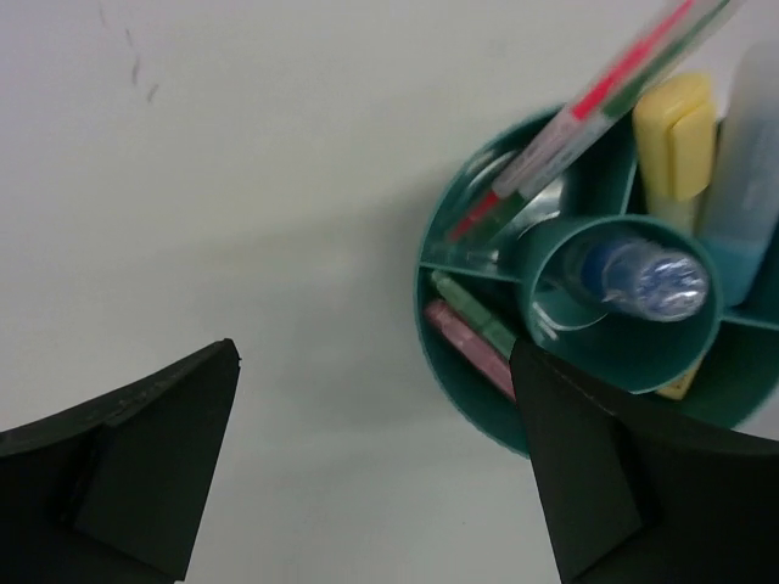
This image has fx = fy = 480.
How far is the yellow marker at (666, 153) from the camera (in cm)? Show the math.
True span ≈ 2.5 cm
Opposite edges: (638, 156), (715, 150)
Apparent span = √((715 - 638)² + (156 - 150)²) = 77 px
Distance from the camera = focal length × true span / apparent span = 480 × 2.5 / 77 = 15.6 cm
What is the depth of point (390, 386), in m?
0.304
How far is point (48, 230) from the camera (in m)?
0.328
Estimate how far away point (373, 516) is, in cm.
31.9
